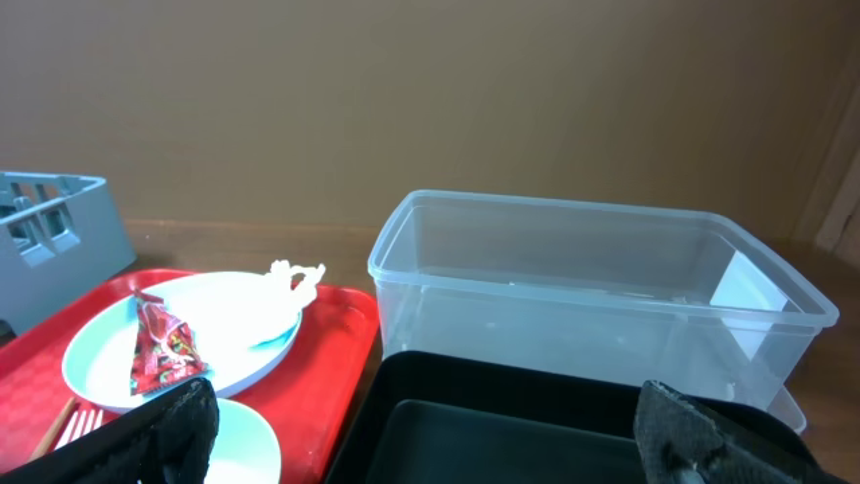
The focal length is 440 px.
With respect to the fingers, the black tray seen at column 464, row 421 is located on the right.
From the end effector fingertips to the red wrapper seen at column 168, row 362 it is 33.4 centimeters.
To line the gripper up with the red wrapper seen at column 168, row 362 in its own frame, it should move 20.9 centimeters left and 16.3 centimeters down.
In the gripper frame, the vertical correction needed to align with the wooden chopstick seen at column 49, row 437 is 17.2 centimeters down.
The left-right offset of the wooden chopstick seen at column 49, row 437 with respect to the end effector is 25.7 centimeters left.
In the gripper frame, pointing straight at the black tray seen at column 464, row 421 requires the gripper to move down.
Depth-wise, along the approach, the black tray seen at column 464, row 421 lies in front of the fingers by 16.2 centimeters.
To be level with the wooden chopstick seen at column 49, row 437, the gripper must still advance 13.8 centimeters.
